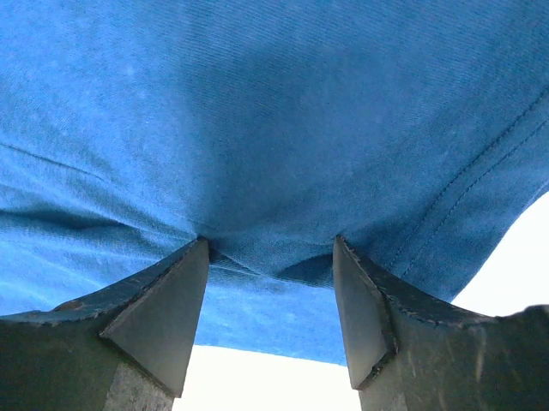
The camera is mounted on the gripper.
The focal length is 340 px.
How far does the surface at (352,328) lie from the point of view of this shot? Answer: 10.4 centimetres
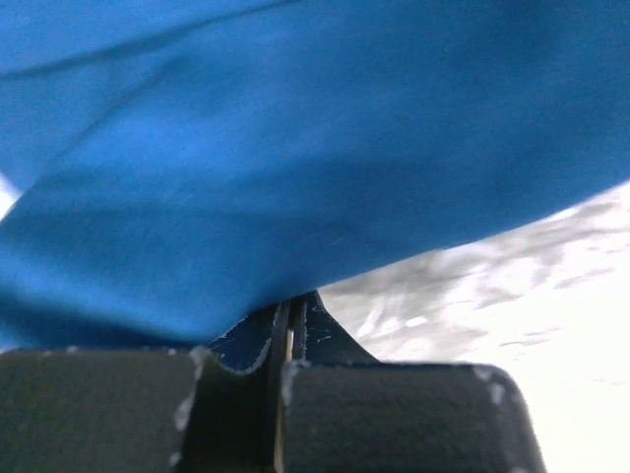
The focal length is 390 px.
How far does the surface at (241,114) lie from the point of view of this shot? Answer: 12.1 centimetres
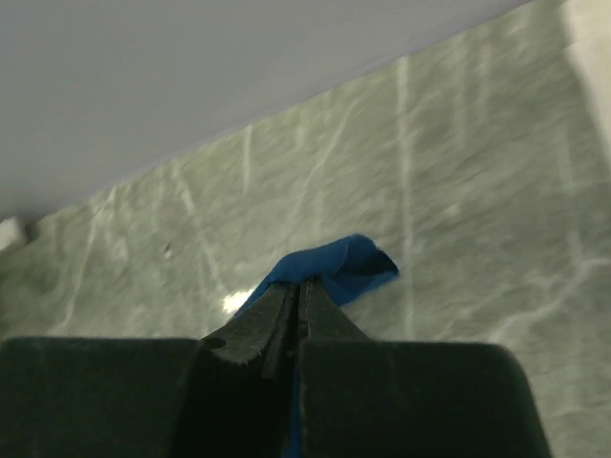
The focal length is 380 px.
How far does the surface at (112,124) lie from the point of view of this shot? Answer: 30.5 centimetres
